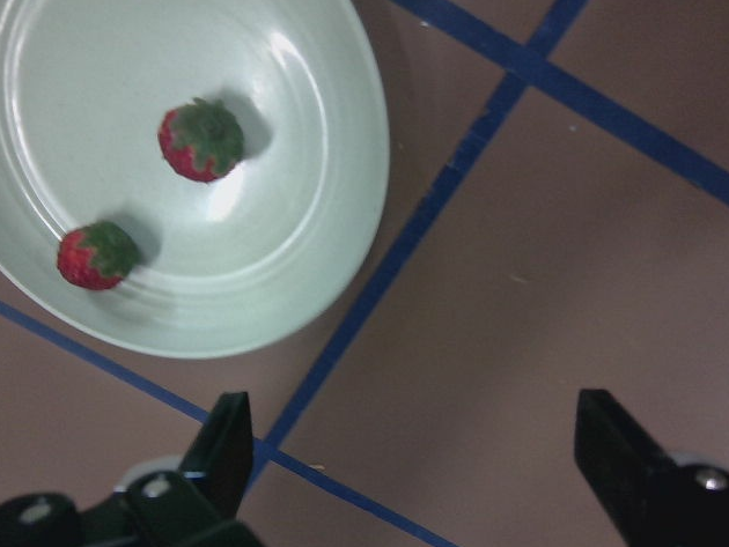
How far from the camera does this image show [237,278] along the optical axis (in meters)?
0.246

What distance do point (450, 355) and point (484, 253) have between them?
0.177 ft

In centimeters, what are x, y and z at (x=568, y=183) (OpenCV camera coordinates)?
(8.0, -3.5, 21.1)

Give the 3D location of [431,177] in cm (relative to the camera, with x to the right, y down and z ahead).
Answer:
(2.7, -3.9, 22.1)

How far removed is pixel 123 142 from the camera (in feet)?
0.768

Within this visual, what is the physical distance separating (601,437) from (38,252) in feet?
0.822

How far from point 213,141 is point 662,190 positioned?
17.3cm

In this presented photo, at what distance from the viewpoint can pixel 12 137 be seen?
24.1cm

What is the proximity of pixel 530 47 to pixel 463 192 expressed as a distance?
5.9cm

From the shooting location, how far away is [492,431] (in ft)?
0.881

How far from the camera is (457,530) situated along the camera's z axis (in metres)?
0.301

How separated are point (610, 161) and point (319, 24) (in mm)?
119

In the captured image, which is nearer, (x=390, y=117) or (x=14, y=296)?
(x=390, y=117)

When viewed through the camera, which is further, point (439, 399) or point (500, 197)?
point (439, 399)

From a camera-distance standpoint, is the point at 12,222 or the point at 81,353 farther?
the point at 81,353

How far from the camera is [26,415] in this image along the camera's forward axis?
33.1 cm

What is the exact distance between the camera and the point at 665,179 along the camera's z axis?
0.203 metres

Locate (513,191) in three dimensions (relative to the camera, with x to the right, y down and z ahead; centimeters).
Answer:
(6.0, -3.3, 21.6)

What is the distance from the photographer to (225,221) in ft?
0.786

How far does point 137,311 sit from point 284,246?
0.271 ft

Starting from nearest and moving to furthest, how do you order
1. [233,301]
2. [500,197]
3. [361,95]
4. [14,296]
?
[361,95] → [500,197] → [233,301] → [14,296]

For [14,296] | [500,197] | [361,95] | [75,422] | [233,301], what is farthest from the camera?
[75,422]

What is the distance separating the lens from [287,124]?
8.50 inches
